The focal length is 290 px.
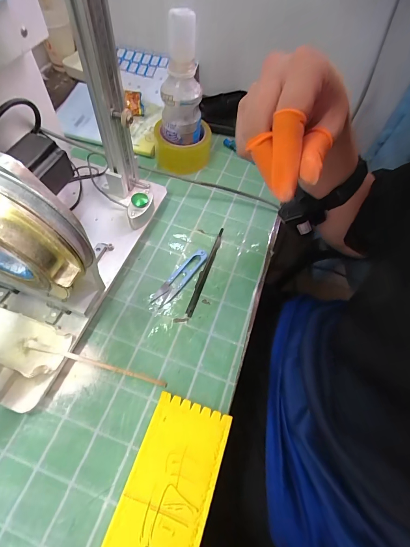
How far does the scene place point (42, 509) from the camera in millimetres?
271

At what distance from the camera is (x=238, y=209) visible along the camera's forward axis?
0.478m

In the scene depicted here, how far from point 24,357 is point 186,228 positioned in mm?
270

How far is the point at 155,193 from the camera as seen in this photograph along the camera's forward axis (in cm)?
44.6

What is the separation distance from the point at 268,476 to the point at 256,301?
0.231 m

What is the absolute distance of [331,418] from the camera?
32.7cm

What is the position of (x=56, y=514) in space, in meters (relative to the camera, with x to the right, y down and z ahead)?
(-0.138, 0.223, 0.270)

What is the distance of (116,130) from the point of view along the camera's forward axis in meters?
0.364

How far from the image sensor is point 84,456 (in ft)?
0.965

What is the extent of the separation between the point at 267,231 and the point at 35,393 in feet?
1.227

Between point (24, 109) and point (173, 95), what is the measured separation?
7.70 inches

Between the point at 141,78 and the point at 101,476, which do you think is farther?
the point at 141,78

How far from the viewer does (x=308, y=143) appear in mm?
201

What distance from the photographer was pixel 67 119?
0.524 m

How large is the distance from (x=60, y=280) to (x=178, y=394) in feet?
0.601

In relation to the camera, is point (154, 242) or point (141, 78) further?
point (141, 78)

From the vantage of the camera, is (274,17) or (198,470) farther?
(274,17)

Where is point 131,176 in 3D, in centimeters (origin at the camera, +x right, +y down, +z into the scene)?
(-11.6, -15.3, 45.7)

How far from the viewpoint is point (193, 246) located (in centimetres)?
43.2

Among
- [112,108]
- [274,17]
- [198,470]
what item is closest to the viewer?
[198,470]

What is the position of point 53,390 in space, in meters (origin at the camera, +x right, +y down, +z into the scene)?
(-0.168, 0.130, 0.323)

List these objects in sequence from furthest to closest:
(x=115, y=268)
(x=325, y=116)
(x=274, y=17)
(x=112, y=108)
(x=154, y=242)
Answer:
1. (x=274, y=17)
2. (x=154, y=242)
3. (x=115, y=268)
4. (x=112, y=108)
5. (x=325, y=116)

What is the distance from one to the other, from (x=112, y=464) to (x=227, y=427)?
122 mm
